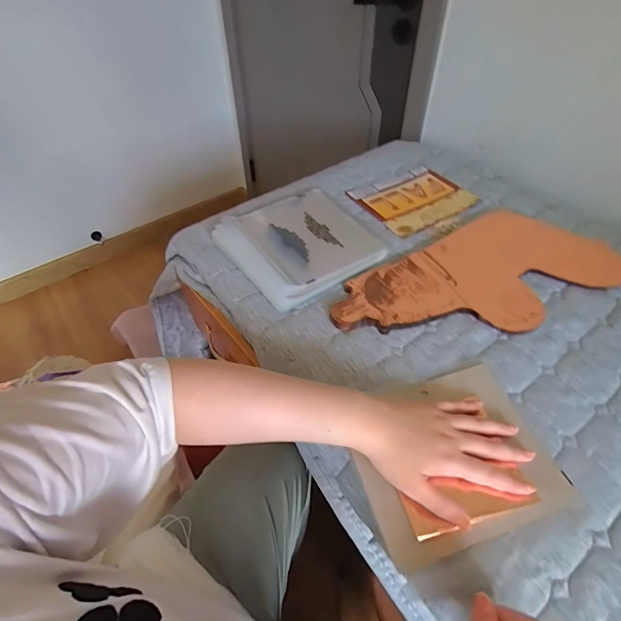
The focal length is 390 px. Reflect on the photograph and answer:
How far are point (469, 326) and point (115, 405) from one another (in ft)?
1.406

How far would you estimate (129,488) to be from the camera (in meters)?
0.366

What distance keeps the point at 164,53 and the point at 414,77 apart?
2.807 ft

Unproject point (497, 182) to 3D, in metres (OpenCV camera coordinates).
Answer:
(0.370, -0.253, 0.773)

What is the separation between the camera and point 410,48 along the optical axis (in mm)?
963

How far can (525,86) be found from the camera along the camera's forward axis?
865 mm

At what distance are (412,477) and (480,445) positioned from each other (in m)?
0.085

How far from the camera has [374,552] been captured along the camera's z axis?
0.505m

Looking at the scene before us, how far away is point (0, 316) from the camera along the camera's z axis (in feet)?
4.696

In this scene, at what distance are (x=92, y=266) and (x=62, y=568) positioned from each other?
1.528 metres

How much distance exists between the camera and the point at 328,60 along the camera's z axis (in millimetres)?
1849

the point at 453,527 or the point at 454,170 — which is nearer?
the point at 453,527

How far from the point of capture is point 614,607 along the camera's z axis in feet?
1.056

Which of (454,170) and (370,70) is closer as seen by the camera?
(454,170)

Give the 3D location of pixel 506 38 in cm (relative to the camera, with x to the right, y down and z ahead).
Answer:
(42.0, -58.2, 83.4)

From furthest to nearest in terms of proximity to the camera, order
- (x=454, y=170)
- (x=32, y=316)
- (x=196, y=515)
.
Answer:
(x=32, y=316) → (x=454, y=170) → (x=196, y=515)

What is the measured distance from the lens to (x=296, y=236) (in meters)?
0.634

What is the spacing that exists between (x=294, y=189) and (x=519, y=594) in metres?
0.640

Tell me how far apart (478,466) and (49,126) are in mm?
1608

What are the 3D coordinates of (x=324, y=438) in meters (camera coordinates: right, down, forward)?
(0.013, 0.124, 0.377)

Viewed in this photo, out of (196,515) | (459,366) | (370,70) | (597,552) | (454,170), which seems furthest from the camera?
(370,70)

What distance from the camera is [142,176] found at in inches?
67.52
